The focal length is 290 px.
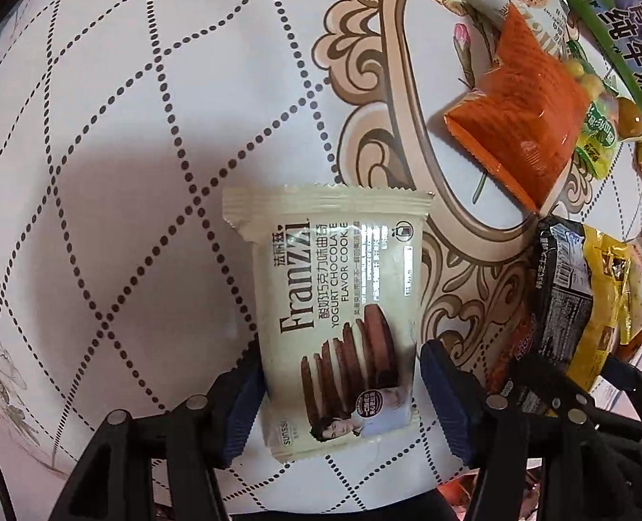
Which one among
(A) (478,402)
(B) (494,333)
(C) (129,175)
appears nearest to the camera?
(A) (478,402)

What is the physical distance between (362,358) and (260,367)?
1.43 inches

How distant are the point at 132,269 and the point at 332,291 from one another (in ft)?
0.249

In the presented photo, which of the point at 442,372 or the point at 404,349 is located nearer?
the point at 442,372

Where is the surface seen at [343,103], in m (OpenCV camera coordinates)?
(0.008, -0.063, 0.105)

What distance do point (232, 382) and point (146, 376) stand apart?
0.053 meters

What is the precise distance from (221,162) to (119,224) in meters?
0.046

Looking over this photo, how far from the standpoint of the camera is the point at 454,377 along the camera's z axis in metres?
0.082

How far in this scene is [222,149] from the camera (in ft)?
0.315

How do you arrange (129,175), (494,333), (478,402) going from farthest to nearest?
(494,333)
(129,175)
(478,402)

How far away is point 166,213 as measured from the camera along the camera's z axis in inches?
3.75

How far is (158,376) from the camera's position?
0.339 feet

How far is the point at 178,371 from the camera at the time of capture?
0.105 metres

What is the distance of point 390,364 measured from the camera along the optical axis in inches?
4.10

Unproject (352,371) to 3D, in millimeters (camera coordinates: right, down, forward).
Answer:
(11, 41, 101)

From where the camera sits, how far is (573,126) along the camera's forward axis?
10.7cm

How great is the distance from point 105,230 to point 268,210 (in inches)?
2.69

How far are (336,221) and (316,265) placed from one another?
14mm

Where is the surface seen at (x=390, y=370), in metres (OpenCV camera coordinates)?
(0.026, 0.042, 0.104)

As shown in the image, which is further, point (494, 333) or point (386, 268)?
point (494, 333)

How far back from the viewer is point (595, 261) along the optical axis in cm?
12.2

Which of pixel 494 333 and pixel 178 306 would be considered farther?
pixel 494 333

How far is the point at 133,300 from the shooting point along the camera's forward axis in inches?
3.81
